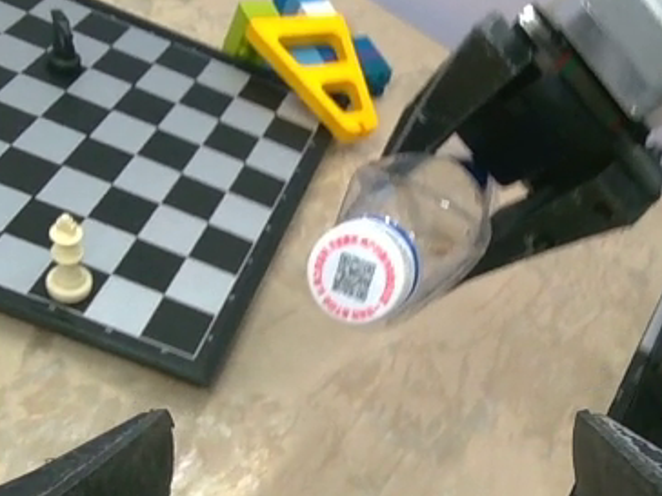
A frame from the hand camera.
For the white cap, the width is 3.1 centimetres.
